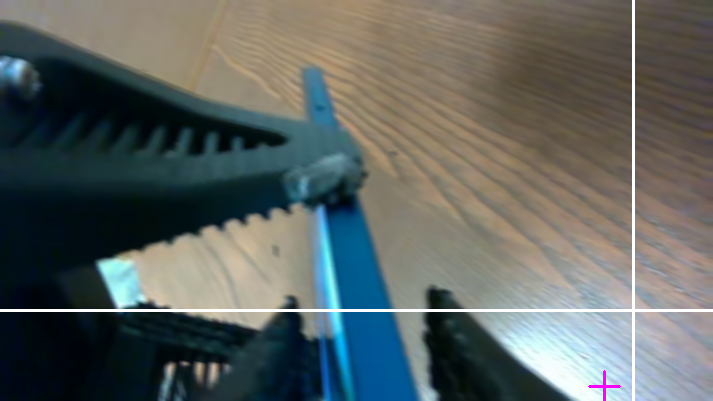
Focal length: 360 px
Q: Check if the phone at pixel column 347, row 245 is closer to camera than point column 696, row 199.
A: Yes.
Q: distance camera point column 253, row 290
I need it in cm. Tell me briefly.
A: 43.8 cm or so.
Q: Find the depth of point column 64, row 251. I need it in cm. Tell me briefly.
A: 4.6 cm from the camera.
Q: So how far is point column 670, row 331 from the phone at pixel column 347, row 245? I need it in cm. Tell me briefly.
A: ~21.3 cm
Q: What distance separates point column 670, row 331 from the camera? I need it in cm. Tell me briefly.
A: 18.3 cm or so.
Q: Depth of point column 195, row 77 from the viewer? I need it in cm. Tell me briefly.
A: Depth: 67.3 cm.
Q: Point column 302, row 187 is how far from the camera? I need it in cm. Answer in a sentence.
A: That's 6.1 cm.
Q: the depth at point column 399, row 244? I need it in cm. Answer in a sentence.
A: I'd estimate 30.4 cm.
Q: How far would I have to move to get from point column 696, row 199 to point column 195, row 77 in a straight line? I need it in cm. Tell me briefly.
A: 71.6 cm or so.
